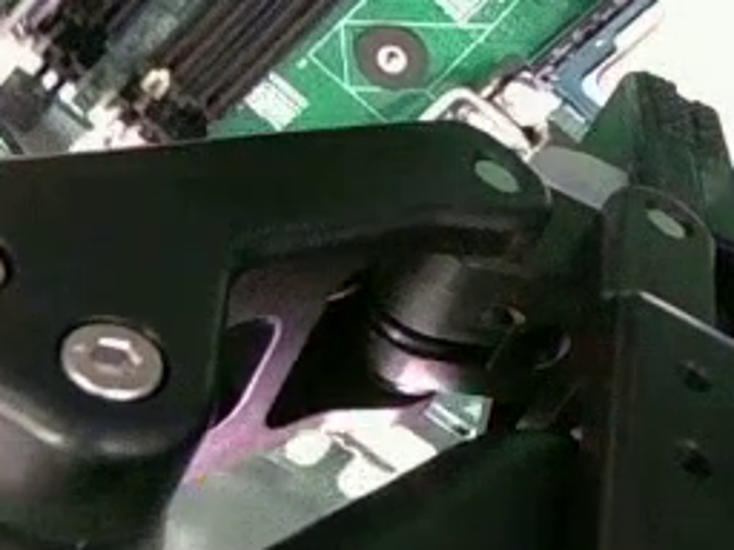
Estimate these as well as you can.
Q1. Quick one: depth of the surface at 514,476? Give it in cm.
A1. 8.2

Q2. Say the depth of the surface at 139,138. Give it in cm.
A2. 19.3

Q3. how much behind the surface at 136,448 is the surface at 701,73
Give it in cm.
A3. 10.5

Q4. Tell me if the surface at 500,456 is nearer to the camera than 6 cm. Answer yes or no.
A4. No

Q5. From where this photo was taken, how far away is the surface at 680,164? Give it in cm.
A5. 13.9

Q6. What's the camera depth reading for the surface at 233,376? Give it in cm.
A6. 10.1

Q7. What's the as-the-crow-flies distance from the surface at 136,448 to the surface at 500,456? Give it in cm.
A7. 2.6

